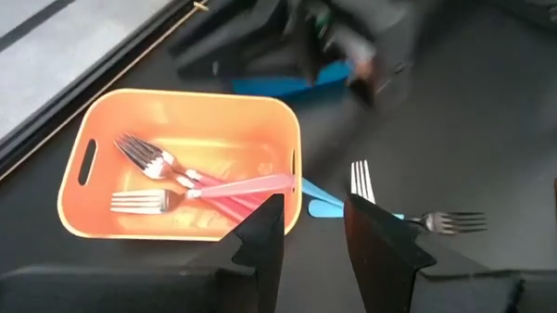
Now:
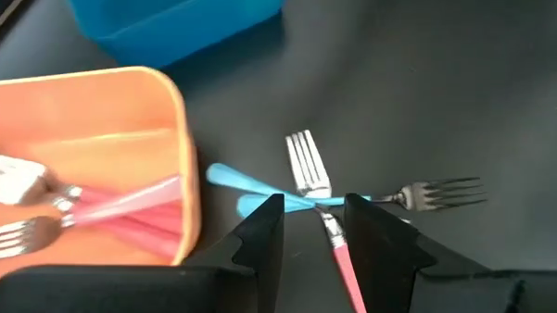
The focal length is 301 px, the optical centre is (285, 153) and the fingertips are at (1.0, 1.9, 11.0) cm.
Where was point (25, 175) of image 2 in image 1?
[159, 158]
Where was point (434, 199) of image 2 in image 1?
[450, 226]
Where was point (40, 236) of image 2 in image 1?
[165, 203]
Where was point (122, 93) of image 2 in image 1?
[251, 113]
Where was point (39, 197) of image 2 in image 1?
[167, 175]
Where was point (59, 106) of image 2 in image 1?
[203, 114]
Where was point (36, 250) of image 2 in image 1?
[162, 213]
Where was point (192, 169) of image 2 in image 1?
[299, 170]
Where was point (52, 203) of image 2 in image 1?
[177, 180]
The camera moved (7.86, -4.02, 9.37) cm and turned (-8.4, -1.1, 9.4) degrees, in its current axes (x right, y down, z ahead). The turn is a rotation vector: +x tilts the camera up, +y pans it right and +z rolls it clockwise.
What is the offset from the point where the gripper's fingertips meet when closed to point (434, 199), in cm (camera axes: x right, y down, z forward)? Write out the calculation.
In image 1: (450, 226)
Lens distortion: small
Corrected for the turn = (450, 226) rotated by (8.4, 1.1, -9.4) degrees = (461, 153)
Parallax in y = 153 - 199 = -46 px
Pixels from centre = 153 - 153 = 0 px
Depth = (focal length * move down - pixels from centre * move ahead) / parallax = (301 * (-4.02) - 0 * 9.37) / (-46) = (-1210.02 - 0) / (-46) = -1210.02 / (-46) = 26.3 cm
Right of the camera = (x - centre x) * depth / focal length = (434 - 285) * 26.3 / 301 = 13.0 cm
Down from the camera = (y - centre y) * depth / focal length = (199 - 153) * 26.3 / 301 = 4.0 cm
From the fingertips = (right, down, depth) - fingertips = (13.0, 4.0, 26.3) - (1.0, 1.9, 11.0) = (12.0, 2.1, 15.3) cm
Would the fingertips close on that exact spot? no
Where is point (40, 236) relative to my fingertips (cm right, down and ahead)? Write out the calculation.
In image 1: (165, 203)
Lens distortion: small
Corrected for the turn = (165, 203) rotated by (8.4, 1.1, -9.4) degrees = (180, 176)
Parallax in x = 180 - 40 = 140 px
Pixels from centre = 180 - 285 = -105 px
Depth = (focal length * move right - pixels from centre * move ahead) / parallax = (301 * 7.86 - (-105) * 9.37) / 140 = (2365.86 - (-983.85)) / 140 = 3349.71 / 140 = 23.9 cm
Right of the camera: about -19.7 cm
Down from the camera: about 6.7 cm
From the fingertips = (right, down, depth) - fingertips = (-19.7, 6.7, 23.9) - (1.0, 1.9, 11.0) = (-20.7, 4.8, 12.9) cm
Would the fingertips close on that exact spot? no
